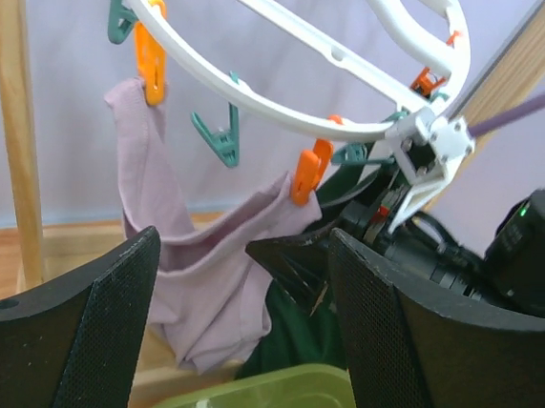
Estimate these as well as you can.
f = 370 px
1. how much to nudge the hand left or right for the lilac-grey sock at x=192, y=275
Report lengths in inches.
Approximately 1.9 in left.
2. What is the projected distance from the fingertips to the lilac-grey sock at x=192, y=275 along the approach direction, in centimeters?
Roughly 8.2 cm.
